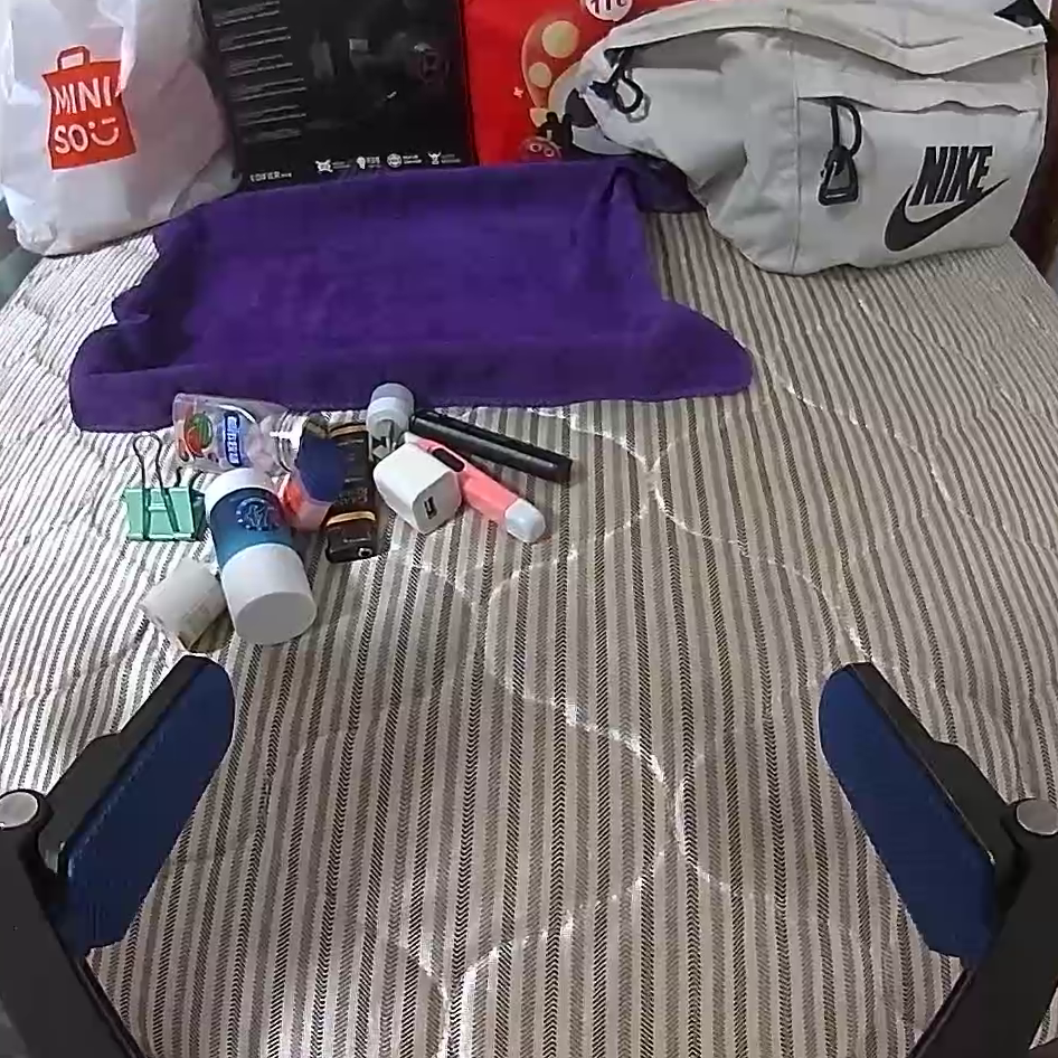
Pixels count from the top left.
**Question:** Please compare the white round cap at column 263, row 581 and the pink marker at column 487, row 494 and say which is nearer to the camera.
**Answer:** the white round cap

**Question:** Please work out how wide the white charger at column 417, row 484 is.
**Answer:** 0.040 metres

